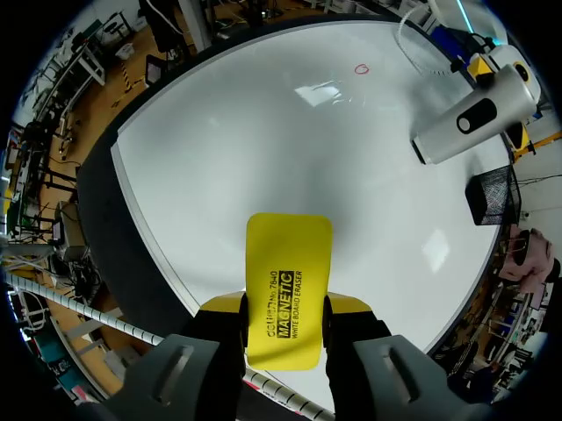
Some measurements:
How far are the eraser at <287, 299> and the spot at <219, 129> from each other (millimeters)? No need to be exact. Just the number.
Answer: 186
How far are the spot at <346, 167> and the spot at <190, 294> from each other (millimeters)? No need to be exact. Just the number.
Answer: 217
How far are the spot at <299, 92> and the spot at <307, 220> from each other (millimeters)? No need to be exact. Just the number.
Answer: 185
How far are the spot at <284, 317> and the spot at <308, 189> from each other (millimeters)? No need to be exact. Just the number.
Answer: 126
